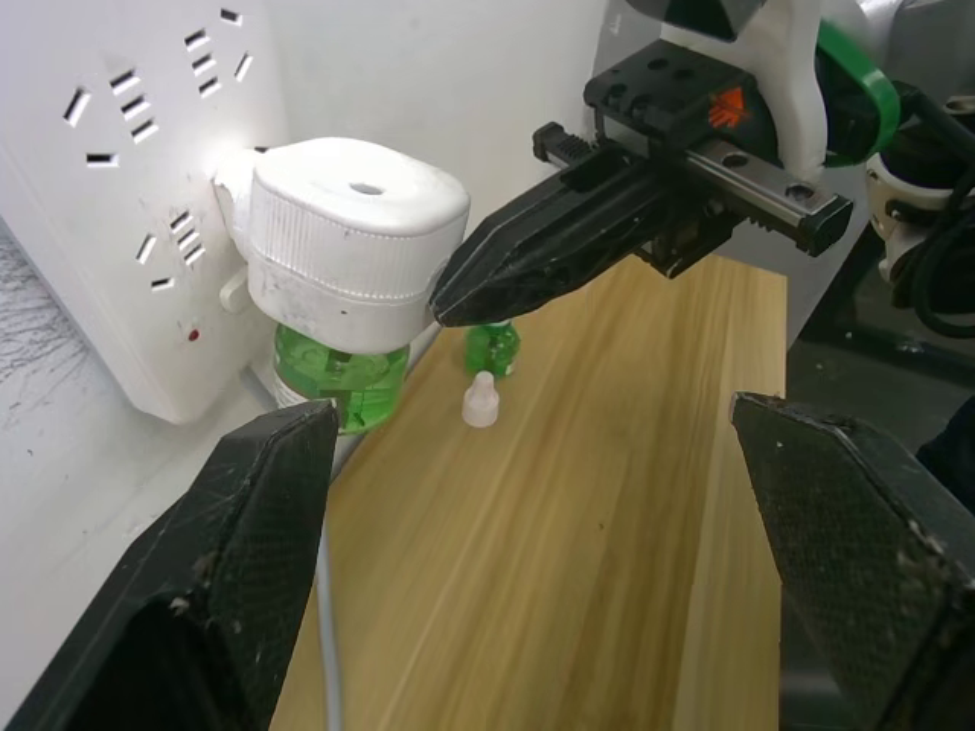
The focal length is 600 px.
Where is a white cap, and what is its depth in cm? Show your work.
Position in the image: (482, 402)
Opposite edges: (480, 372), (480, 428)
Size in pixels = 428 - 372 = 56 px
Physical size ≈ 4.2 cm
Distance from the camera = focal length · physical size / size in pixels = 600 · 4.2 / 56 = 45.0 cm
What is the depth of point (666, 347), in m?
0.516
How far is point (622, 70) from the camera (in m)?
0.179
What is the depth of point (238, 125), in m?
0.176
